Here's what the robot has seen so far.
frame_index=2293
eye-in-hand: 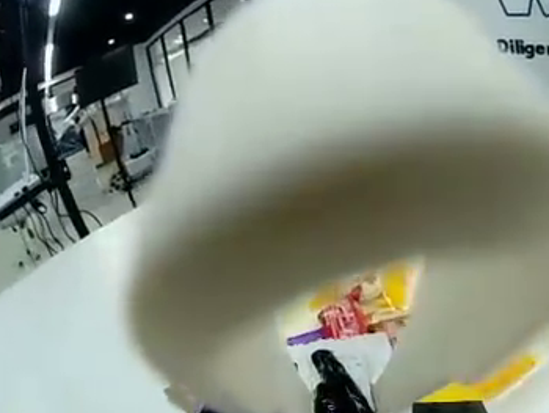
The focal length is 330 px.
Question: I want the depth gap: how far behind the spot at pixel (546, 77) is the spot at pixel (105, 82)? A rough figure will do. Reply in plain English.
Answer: Around 2ft, I think.

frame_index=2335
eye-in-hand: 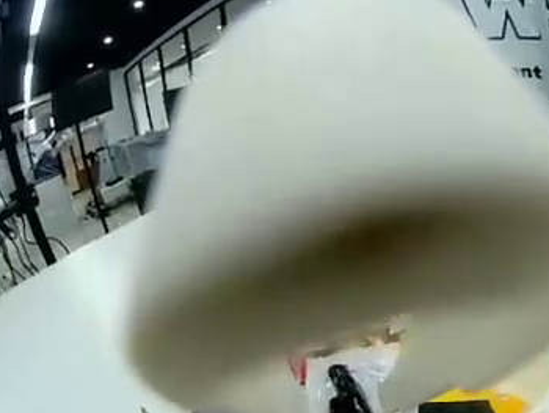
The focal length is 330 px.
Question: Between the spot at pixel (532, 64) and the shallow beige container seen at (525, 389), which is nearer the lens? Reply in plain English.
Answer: Going with the shallow beige container seen at (525, 389).

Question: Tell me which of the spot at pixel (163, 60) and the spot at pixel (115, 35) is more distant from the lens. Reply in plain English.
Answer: The spot at pixel (163, 60), I'd say.

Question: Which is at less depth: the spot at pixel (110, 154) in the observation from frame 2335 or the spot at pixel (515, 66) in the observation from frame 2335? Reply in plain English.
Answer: The closer one is the spot at pixel (515, 66) in the observation from frame 2335.

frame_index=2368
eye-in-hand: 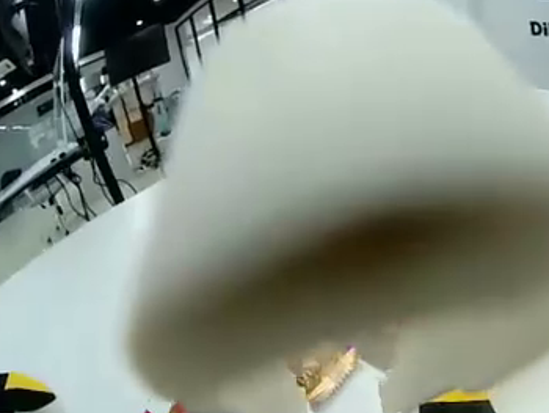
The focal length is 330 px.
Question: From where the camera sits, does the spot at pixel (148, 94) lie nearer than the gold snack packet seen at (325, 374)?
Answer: no

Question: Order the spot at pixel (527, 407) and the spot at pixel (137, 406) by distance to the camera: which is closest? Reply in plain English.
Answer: The spot at pixel (527, 407) is in front.

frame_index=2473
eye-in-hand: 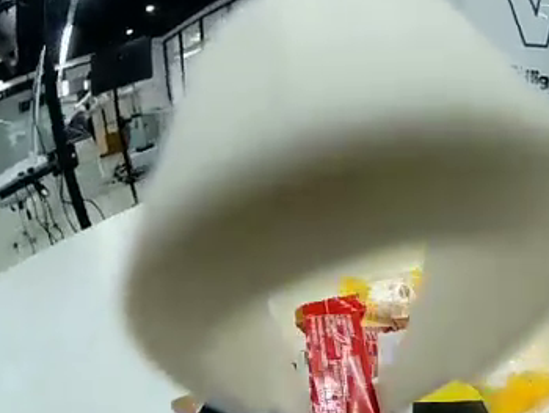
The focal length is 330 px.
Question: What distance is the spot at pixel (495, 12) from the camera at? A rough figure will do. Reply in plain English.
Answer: The spot at pixel (495, 12) sits about 5ft away.

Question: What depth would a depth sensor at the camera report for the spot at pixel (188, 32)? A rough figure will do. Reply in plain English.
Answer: The spot at pixel (188, 32) sits about 17ft away.

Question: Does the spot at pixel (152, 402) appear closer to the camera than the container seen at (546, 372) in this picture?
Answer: no

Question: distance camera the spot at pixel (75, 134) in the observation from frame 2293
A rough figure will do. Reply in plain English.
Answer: It's about 13ft away.

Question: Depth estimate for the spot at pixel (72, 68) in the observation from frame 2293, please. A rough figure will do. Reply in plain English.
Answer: I'd estimate 15ft.

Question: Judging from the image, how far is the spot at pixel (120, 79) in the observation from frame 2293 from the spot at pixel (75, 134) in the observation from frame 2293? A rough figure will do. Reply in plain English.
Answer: My estimate is 7ft.

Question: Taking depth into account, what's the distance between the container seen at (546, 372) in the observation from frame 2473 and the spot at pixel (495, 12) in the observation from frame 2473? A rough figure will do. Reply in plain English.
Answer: ~8ft

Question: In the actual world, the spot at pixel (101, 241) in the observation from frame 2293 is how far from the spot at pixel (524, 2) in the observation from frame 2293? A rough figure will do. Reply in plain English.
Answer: Around 8ft, point to point.

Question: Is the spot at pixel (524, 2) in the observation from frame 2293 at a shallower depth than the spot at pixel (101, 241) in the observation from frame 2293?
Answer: no

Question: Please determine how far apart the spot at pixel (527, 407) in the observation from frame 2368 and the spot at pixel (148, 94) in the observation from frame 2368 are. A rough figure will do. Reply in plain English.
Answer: Somewhere around 16ft.

